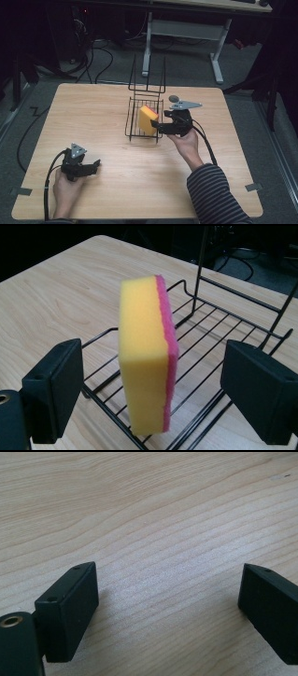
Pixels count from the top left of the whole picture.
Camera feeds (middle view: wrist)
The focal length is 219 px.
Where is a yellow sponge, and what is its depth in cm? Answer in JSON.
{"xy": [144, 362], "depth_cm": 10.4}
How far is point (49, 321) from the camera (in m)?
0.349
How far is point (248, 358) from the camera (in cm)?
8.5
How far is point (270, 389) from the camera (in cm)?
7.4
